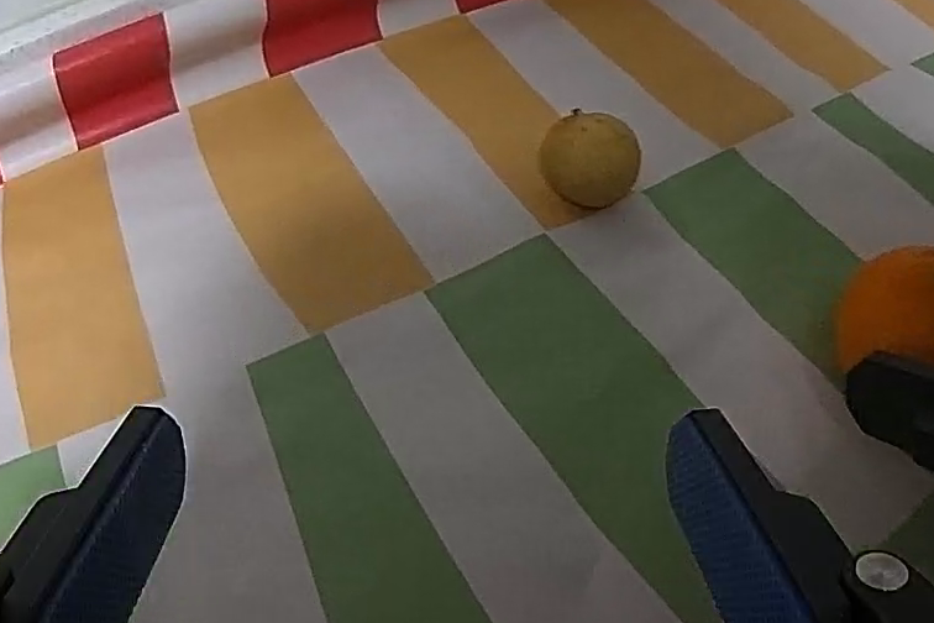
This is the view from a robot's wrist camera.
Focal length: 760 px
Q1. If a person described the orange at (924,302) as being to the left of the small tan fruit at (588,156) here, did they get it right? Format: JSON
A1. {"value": "no"}

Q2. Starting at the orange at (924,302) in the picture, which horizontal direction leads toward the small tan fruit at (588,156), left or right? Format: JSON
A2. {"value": "left"}

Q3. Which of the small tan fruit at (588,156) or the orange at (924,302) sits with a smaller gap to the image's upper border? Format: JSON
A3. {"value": "the small tan fruit"}

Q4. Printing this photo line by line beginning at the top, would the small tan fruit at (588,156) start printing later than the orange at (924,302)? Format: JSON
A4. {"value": "no"}

